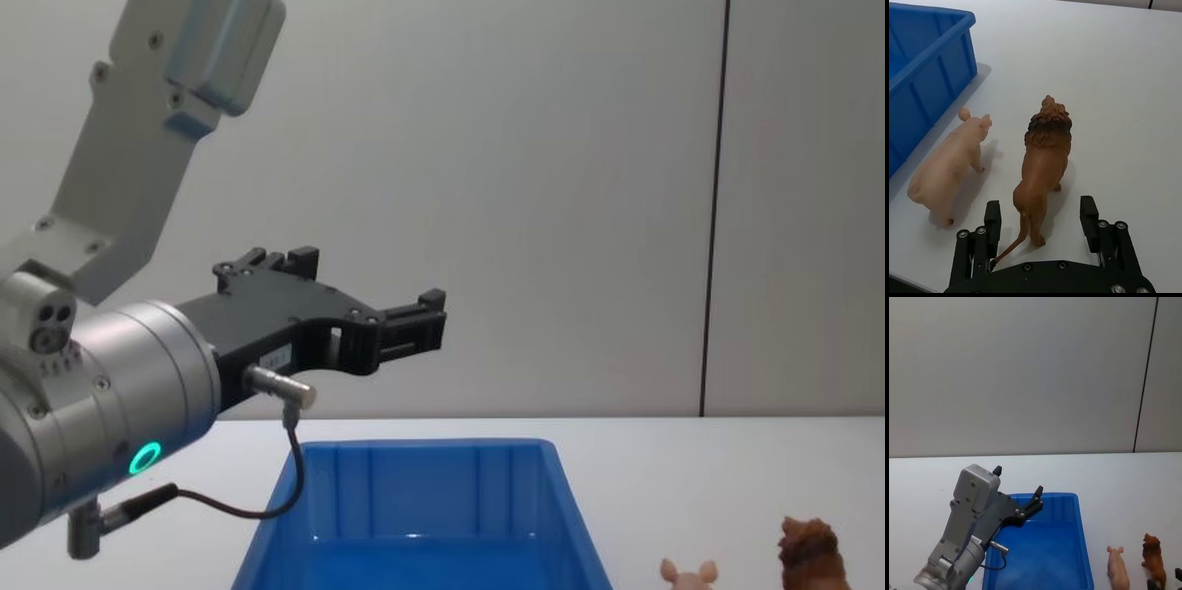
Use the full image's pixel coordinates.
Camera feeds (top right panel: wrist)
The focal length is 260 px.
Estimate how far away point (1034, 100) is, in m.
0.295
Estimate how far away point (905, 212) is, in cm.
20.7
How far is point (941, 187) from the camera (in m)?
0.174
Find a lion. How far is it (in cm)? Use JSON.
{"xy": [1045, 157], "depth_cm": 16.8}
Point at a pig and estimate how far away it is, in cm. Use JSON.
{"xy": [951, 164], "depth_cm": 18.1}
